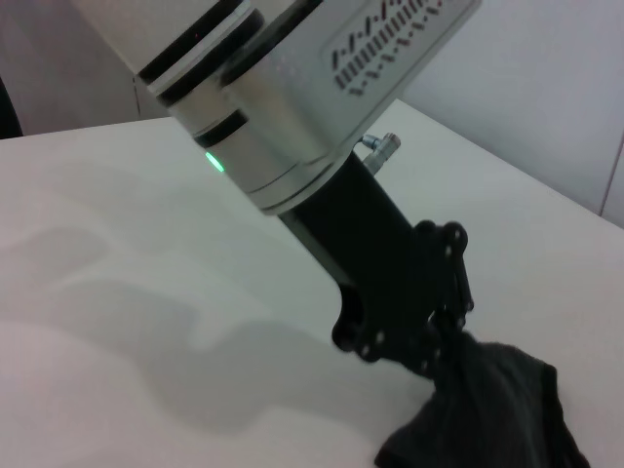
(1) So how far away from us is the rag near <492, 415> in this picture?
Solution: Depth: 298 mm.
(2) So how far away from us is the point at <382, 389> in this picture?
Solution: Depth: 374 mm.
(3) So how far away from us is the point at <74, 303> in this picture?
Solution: Depth: 443 mm.
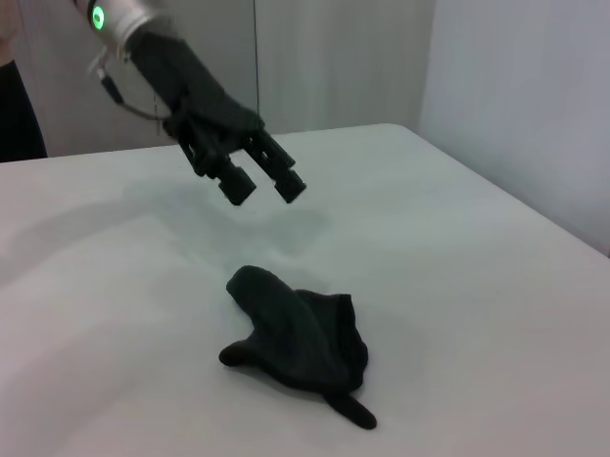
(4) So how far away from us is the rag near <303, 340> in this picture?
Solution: Depth: 422 mm.
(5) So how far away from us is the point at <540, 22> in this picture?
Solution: Depth: 656 mm.
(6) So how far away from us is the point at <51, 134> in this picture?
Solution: Depth: 1999 mm.
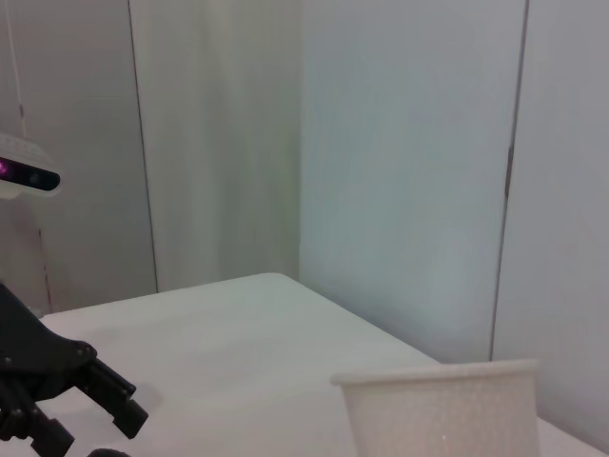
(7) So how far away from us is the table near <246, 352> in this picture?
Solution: Depth: 640 mm.
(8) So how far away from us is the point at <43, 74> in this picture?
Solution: Depth: 1753 mm.
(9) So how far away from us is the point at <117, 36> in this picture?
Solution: Depth: 1787 mm.
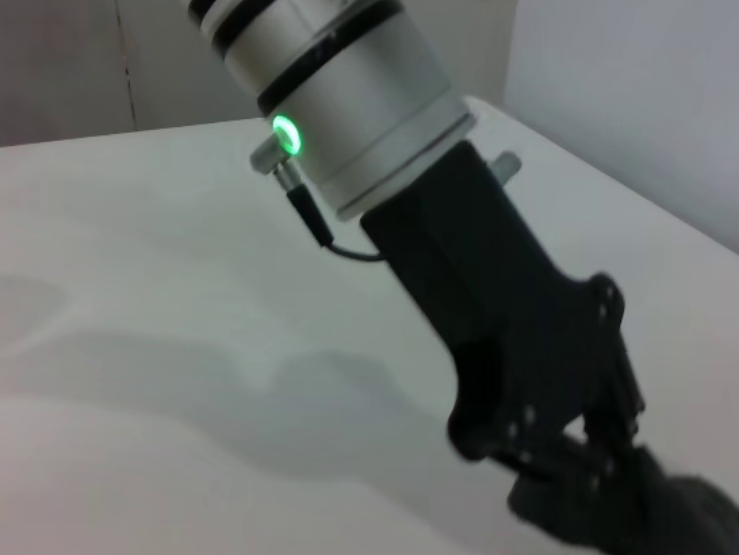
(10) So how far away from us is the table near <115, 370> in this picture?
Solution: Depth: 451 mm.
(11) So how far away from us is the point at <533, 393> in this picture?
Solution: Depth: 258 mm.
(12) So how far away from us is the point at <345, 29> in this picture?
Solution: Depth: 249 mm.
